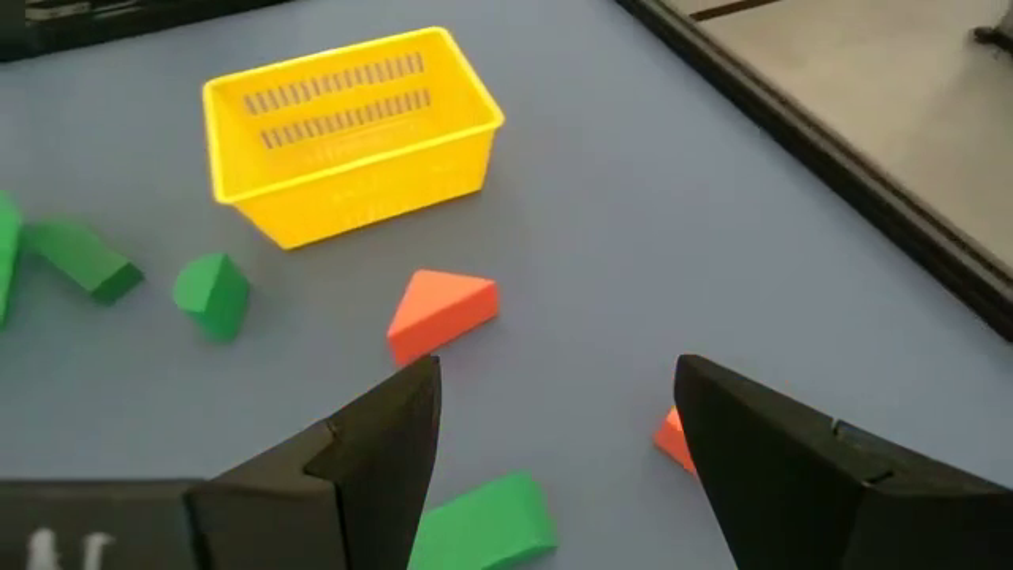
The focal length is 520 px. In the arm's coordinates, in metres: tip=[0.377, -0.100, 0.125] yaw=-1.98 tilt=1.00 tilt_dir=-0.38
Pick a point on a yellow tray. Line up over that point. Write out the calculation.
Yellow tray: pixel (353, 127)
Going straight down, the gripper lands at: (547, 512)
Offset right in the image ≈ -0.121 m
Offset up in the image ≈ 0.247 m
Image right, in the arm's axes = (cos(yaw), sin(yaw)) = (cos(-1.98), sin(-1.98)) = (-0.398, -0.917)
Image up, in the arm's axes = (-sin(yaw), cos(yaw)) = (0.917, -0.398)
Move = offset right · image right + offset up · image up = -0.121 · (-0.398, -0.917) + 0.247 · (0.917, -0.398) = (0.275, 0.013) m
Goal = tip + move = (0.377, -0.100) + (0.275, 0.013) = (0.652, -0.087) m
Length of the move = √(0.275² + 0.013²) = 0.275 m
Already lined up (within 0.02 m)? 0.275 ≥ 0.02, so no
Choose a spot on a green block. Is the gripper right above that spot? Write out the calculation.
Green block: pixel (212, 285)
Going straight down, the gripper lands at: (547, 512)
Offset right in the image ≈ -0.159 m
Offset up in the image ≈ 0.099 m
Image right, in the arm's axes = (cos(yaw), sin(yaw)) = (cos(-1.98), sin(-1.98)) = (-0.398, -0.917)
Image up, in the arm's axes = (-sin(yaw), cos(yaw)) = (0.917, -0.398)
Move = offset right · image right + offset up · image up = -0.159 · (-0.398, -0.917) + 0.099 · (0.917, -0.398) = (0.154, 0.106) m
Goal = tip + move = (0.377, -0.100) + (0.154, 0.106) = (0.531, 0.006) m
Length of the move = √(0.154² + 0.106²) = 0.187 m
Lined up (within 0.02 m)? 0.187 ≥ 0.02, so no
